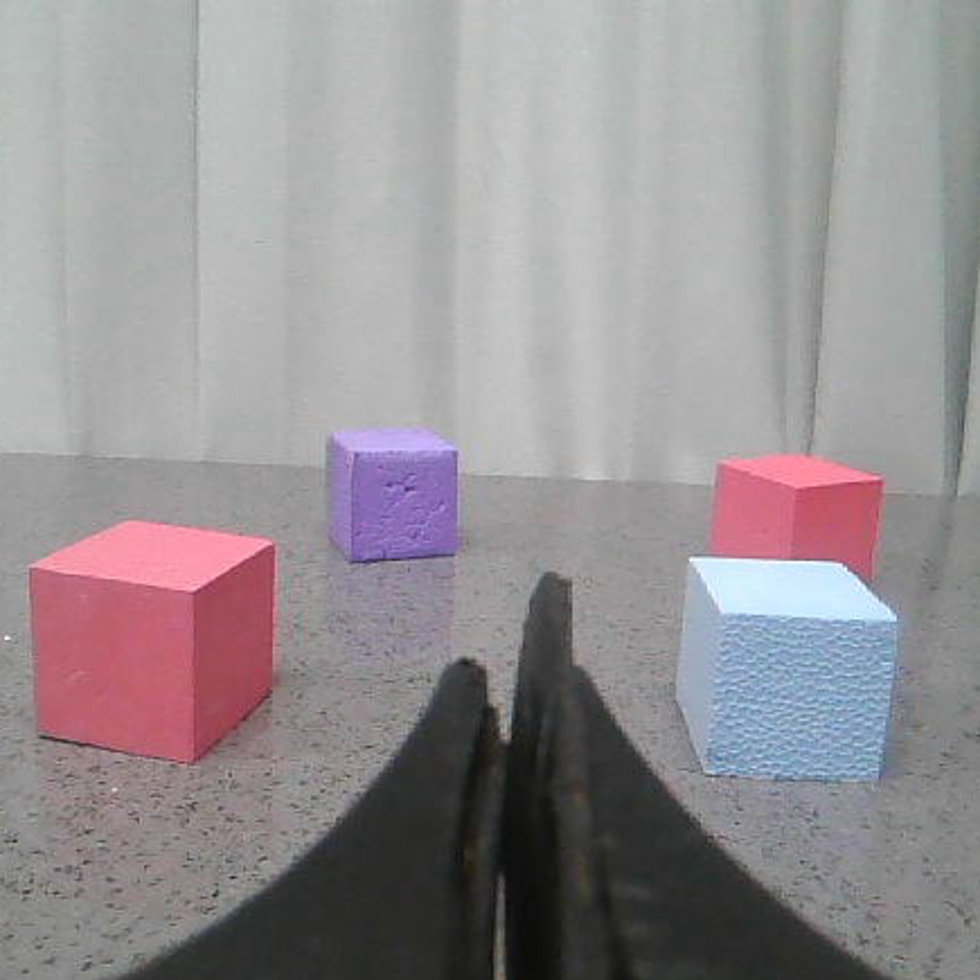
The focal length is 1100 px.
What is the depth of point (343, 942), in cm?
6.6
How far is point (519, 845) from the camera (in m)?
0.104
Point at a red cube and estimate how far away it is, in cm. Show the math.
Position in the image: (154, 638)
Edges: (32, 642), (273, 642)
Size in pixels = 273 - 32 = 241 px
True size ≈ 8.2 cm
Distance from the camera = focal length · true size / size in pixels = 1100 · 8.2 / 241 = 37.4 cm
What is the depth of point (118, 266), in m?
0.769
